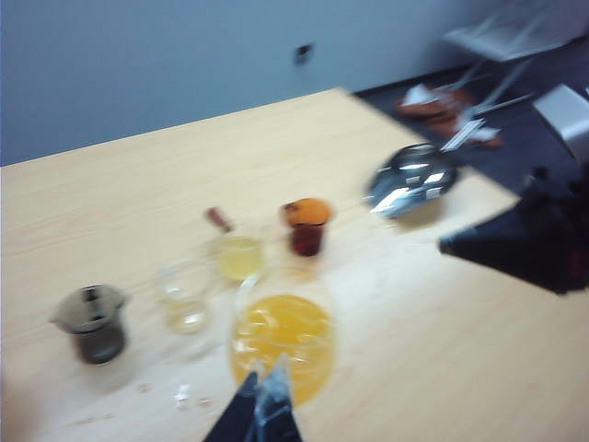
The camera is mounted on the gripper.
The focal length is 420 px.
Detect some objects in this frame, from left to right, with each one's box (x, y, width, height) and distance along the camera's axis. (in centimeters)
- dark liquid cup: [74, 314, 51, 51]; 41.6 cm
- small glass cup: [156, 260, 58, 73]; 52.0 cm
- small glass cup: [216, 220, 47, 61]; 52.1 cm
- small glass cup: [283, 198, 49, 59]; 55.9 cm
- dark liquid cup: [291, 225, 32, 31]; 55.8 cm
- white folding chair: [445, 0, 144, 115]; 298.3 cm

